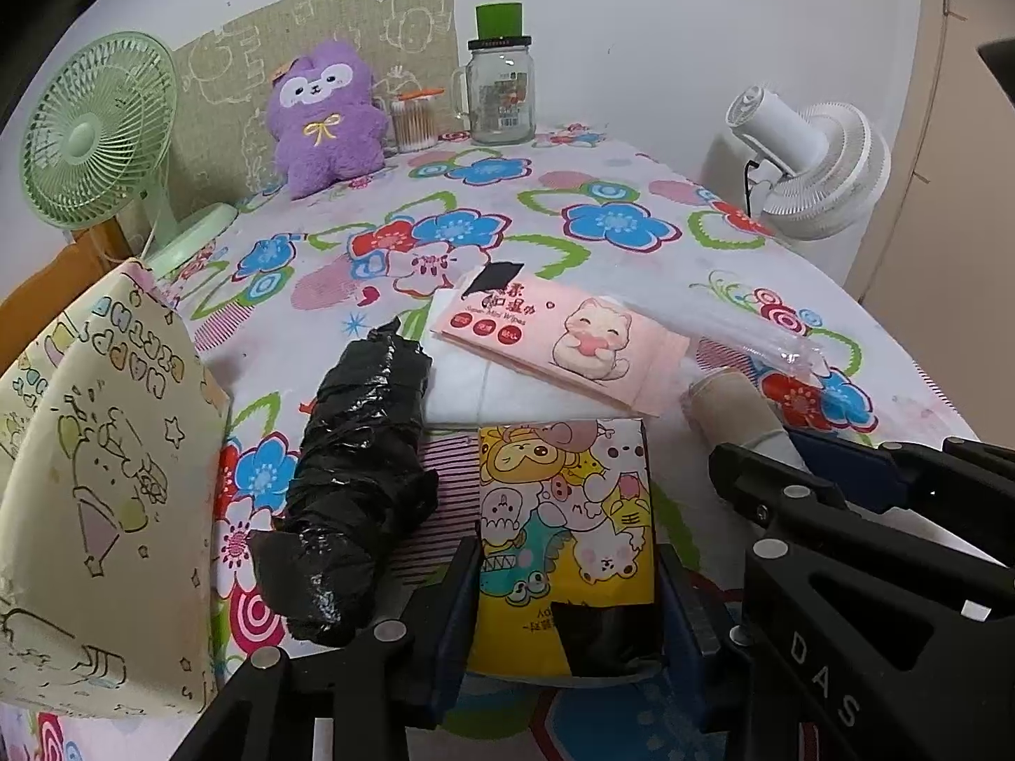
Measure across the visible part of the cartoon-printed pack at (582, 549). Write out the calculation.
Actual span ≈ 4.3 cm
Opposite edges: (482, 545), (653, 552)
Apparent span = √((653 − 482)² + (552 − 545)²) = 171 px
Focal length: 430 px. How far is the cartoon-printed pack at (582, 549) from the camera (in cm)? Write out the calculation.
Depth = focal length × actual span ÷ apparent span = 430 × 4.3 ÷ 171 = 10.8 cm
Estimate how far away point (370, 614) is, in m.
0.104
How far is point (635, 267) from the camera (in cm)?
23.8
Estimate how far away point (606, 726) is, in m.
0.103
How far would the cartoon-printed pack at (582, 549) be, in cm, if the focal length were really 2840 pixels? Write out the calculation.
Depth = focal length × actual span ÷ apparent span = 2840 × 4.3 ÷ 171 = 71.4 cm
